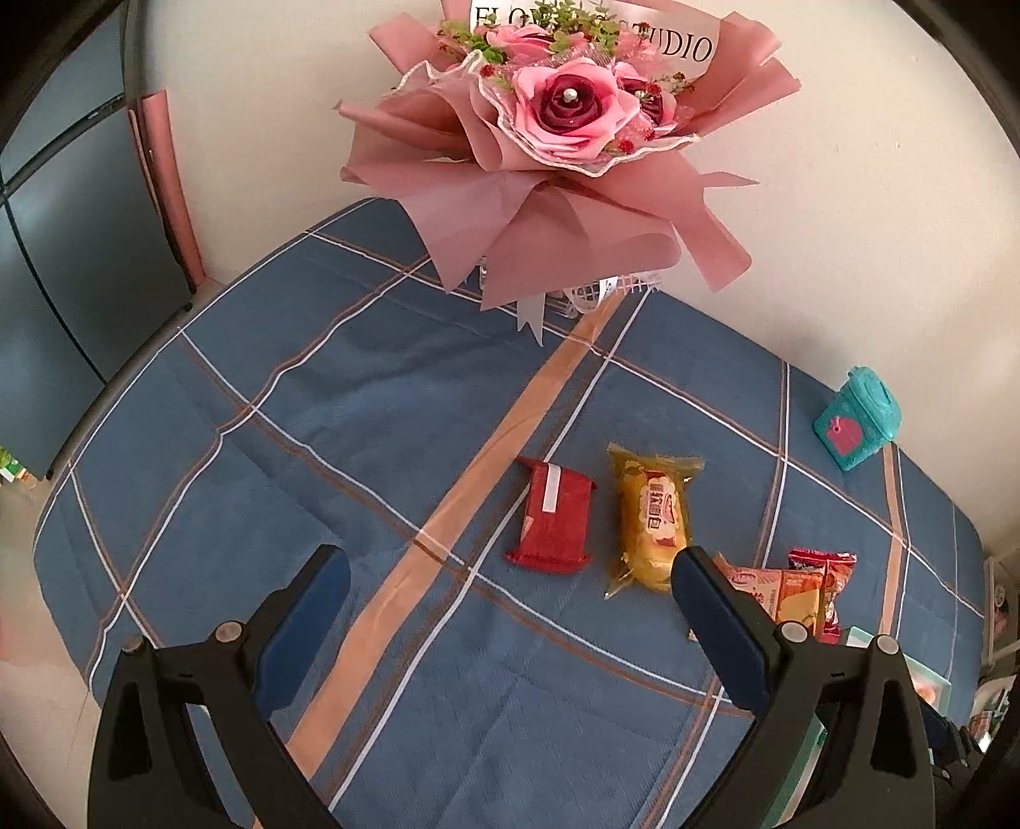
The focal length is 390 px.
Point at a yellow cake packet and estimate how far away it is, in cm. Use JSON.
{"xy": [651, 523], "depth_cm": 22.1}
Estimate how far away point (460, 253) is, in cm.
24.3
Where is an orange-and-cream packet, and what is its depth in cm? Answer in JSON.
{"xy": [779, 590], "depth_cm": 19.7}
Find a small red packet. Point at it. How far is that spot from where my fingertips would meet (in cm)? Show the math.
Where the fingertips would meet: at (508, 539), depth ≈ 13.1 cm
Small red packet: at (554, 518), depth ≈ 23.7 cm
Ahead = object depth − fingertip depth = 23.7 − 13.1 = 10.6 cm
Right of the fingertips ≈ 2.8 cm
Down from the fingertips ≈ 1.5 cm
Distance = √(ahead² + right² + down²) = √(10.6² + 2.8² + 1.5²) = 11.1 cm
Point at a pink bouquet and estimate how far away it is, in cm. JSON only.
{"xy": [560, 128], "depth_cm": 16.9}
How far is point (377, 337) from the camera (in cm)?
33.3
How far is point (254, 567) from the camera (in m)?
0.214
